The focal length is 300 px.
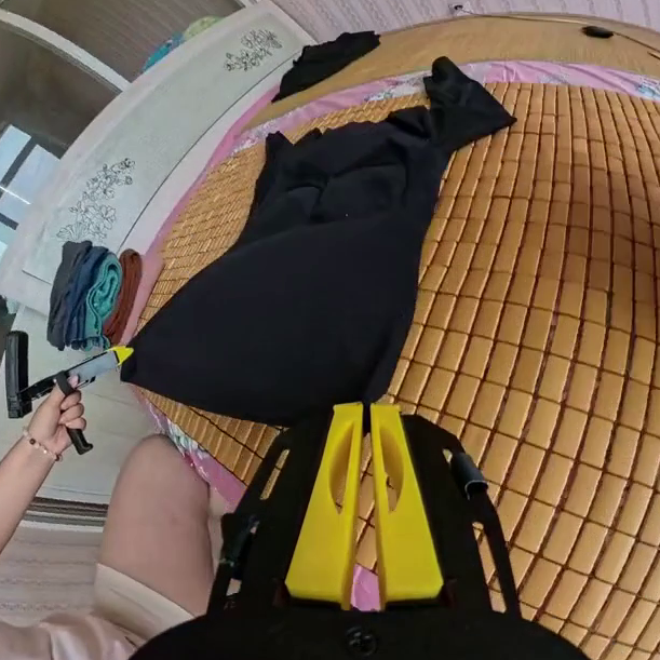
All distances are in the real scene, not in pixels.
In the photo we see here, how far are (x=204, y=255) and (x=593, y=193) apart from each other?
0.724 metres

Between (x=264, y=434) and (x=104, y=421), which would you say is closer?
(x=264, y=434)

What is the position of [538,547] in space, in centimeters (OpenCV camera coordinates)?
(15.5, 15.2, 14.9)

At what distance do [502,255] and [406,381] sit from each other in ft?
0.552

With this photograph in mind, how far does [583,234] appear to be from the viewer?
0.800ft

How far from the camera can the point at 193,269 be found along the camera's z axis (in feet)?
2.250

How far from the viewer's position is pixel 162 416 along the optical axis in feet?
1.692

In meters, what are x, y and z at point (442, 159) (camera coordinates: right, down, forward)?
(0.152, -0.255, 0.396)

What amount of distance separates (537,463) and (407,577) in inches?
7.90

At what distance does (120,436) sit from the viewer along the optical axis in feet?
4.190

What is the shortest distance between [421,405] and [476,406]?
5.0 cm

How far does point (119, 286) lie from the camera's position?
722mm

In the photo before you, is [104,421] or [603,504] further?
[104,421]

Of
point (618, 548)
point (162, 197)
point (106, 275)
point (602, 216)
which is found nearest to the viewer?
point (618, 548)

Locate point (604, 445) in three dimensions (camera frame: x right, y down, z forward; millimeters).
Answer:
(209, 75, 158)

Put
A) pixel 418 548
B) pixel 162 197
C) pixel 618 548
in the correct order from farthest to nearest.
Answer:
1. pixel 162 197
2. pixel 618 548
3. pixel 418 548

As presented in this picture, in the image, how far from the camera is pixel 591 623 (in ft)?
0.304

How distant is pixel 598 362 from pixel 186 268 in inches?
31.77

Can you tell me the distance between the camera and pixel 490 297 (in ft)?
0.884

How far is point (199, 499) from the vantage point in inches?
18.03

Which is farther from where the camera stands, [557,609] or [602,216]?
[602,216]

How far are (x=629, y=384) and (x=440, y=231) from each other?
0.258m

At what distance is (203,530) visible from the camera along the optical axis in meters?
0.420
